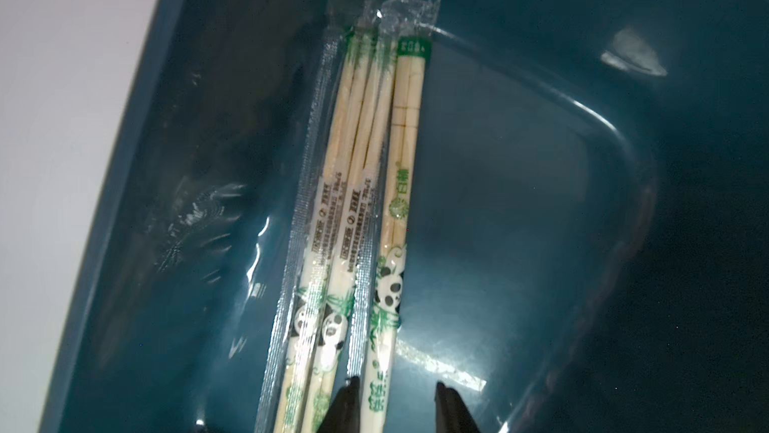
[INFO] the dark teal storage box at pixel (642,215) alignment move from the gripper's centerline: right: 3.7 inches and up: 1.2 inches
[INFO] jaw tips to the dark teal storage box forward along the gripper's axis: 2.1 inches
